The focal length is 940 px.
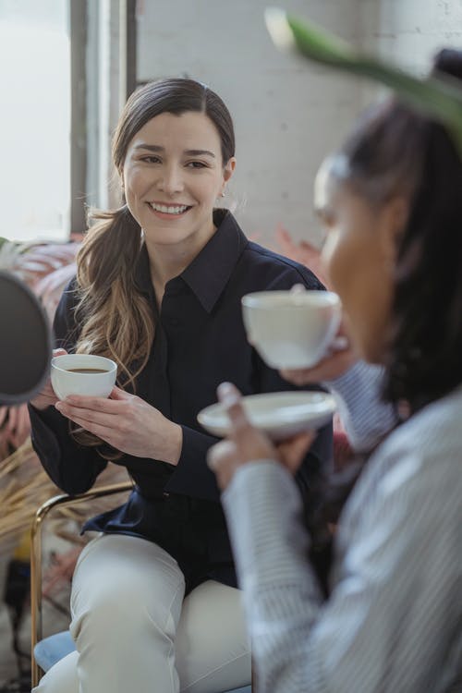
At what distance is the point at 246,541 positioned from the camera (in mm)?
851

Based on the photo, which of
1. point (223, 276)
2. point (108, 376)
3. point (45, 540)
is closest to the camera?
point (108, 376)

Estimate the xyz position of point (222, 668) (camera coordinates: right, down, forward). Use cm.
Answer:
(-1, 50, 146)

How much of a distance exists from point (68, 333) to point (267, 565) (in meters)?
1.03

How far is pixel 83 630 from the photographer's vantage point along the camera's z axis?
143cm

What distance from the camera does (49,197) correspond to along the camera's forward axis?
2.55 metres

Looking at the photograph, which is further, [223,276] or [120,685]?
[223,276]

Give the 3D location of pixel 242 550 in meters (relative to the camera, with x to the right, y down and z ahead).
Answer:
(0.01, 0.19, 0.86)

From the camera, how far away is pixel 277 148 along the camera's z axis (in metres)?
2.57

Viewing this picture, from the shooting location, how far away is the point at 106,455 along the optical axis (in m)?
1.71

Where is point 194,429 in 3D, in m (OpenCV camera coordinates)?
(-0.06, 0.14, 1.63)

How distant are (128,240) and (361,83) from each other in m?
1.13

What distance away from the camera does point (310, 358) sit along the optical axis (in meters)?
0.98

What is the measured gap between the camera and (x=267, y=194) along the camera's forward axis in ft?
8.45

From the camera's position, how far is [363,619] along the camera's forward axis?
0.77 meters

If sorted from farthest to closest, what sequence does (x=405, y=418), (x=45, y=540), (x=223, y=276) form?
(x=45, y=540), (x=223, y=276), (x=405, y=418)

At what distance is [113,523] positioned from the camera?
5.45 feet

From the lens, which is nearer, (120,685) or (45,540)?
(120,685)

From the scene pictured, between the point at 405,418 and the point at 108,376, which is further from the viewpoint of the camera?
the point at 108,376

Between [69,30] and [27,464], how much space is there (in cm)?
114

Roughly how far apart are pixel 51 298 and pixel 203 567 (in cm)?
88

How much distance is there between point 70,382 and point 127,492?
3.49 feet

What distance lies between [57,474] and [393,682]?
1.03 m
